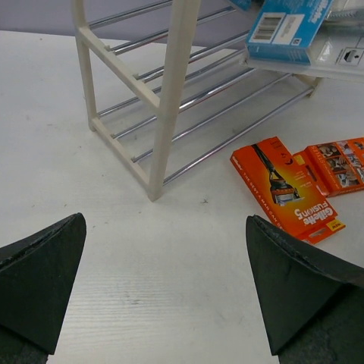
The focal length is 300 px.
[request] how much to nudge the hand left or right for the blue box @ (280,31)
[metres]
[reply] right 0.101
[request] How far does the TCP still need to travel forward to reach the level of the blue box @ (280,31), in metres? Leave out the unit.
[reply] 0.210
